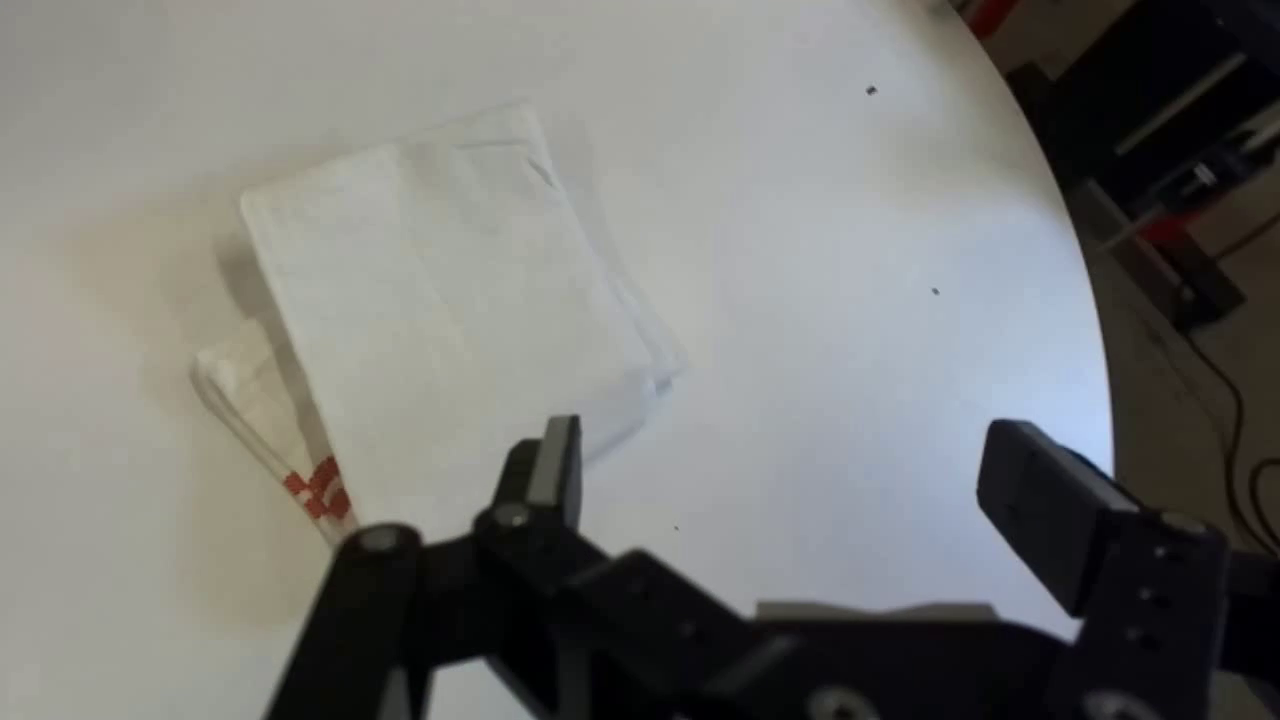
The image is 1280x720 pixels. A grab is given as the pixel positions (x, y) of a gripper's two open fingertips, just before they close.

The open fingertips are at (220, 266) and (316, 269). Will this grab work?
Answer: Yes

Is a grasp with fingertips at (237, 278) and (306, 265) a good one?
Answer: Yes

